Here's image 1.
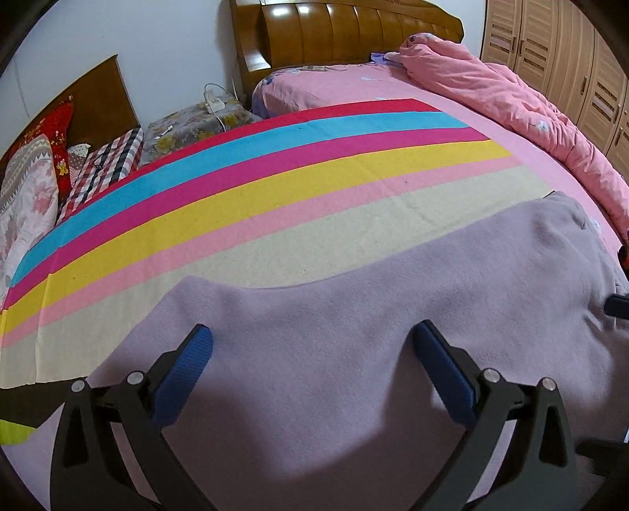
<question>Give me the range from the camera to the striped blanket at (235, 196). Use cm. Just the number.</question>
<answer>19.2</answer>
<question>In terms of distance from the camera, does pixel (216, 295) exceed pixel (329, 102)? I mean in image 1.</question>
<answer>no</answer>
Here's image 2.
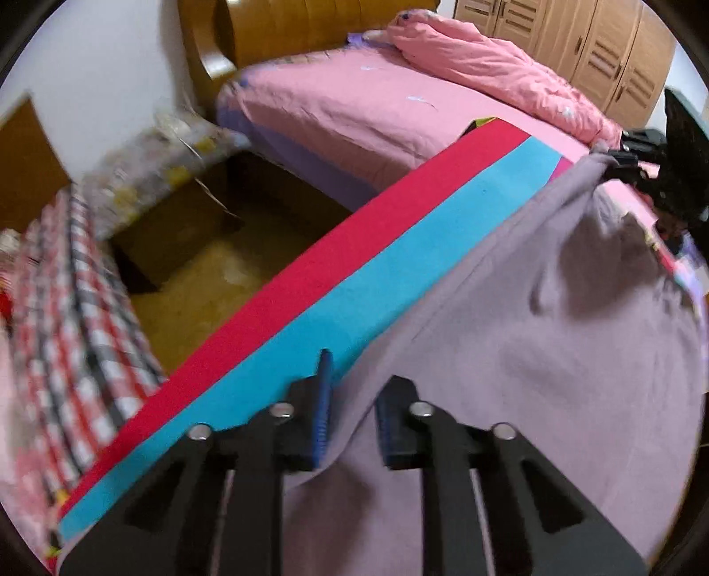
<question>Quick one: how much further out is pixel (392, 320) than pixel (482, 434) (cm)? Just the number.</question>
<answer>9.6</answer>
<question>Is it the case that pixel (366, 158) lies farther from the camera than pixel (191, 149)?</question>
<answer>no</answer>
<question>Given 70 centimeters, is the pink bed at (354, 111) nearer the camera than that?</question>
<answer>yes</answer>
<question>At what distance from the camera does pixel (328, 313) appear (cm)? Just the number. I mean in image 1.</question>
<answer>11.2</answer>
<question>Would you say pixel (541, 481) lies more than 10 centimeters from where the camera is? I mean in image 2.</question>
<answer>no</answer>
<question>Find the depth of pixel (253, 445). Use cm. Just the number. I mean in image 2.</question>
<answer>6.1</answer>
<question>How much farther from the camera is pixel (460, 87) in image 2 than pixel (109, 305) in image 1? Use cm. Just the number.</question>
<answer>55.4</answer>
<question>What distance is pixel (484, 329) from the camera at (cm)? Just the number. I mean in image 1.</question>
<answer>10.1</answer>
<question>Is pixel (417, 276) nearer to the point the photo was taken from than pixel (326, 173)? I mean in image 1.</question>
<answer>yes</answer>
